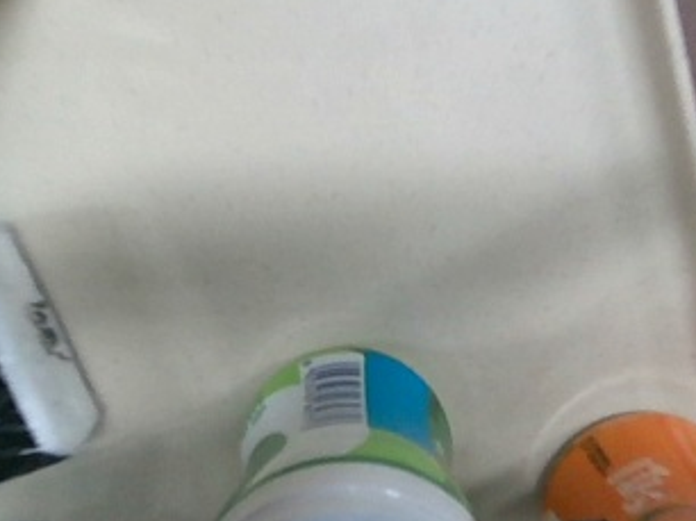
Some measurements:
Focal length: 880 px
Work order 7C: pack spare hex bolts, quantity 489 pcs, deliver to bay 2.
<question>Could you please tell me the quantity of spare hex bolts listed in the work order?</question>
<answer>The work order lists 489 pcs of spare hex bolts.</answer>
<question>How much distance separates the camera from the point at (419, 89) in mm? Format: JSON</question>
<answer>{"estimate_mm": 200}</answer>
<question>If I drew a straight line from the point at (55, 437) to the point near (410, 71), how long would it be in mm? Format: JSON</question>
<answer>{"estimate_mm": 113}</answer>
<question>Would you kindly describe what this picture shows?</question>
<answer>A pale, off-white surface is seen from above, with a few partly visible items along its lower part and left edge.</answer>
<question>What's the camera's distance to the point near (410, 71) in mm? Format: JSON</question>
<answer>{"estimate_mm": 199}</answer>
<question>How much is the distance from the point at (419, 89) to the point at (647, 410) in mm? Format: JSON</question>
<answer>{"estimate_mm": 99}</answer>
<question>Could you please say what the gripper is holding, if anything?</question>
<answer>Nothing that can be seen.</answer>
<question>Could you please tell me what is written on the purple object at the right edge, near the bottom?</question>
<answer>The object at the lower right is orange, not purple, and the pale writing on it is too blurry to read.</answer>
